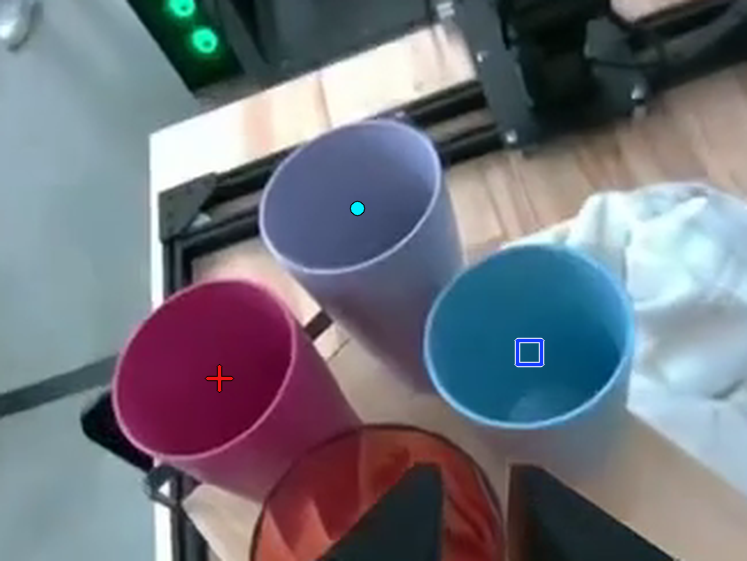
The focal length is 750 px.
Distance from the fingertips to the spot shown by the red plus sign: 233 mm.
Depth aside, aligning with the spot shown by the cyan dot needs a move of 38 mm to the left and 11 mm up.
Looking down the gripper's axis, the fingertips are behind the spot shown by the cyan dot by 234 mm.
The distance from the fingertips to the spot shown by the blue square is 236 mm.
